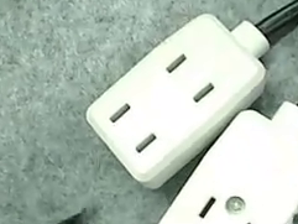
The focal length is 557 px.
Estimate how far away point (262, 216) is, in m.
0.150
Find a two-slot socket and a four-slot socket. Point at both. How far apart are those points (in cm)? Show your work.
Two-slot socket: at (239, 206), depth: about 15.6 cm
Four-slot socket: at (177, 98), depth: about 16.0 cm
Offset across the image: about 3.5 cm
Depth offset = 16.0 - 15.6 = 0.4 cm
Total distance = sqrt(offset across the image^2 + depth offset^2) = sqrt(3.5^2 + 0.4^2) = 3.5 cm
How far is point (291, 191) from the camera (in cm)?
14.8
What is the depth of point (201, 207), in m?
0.156
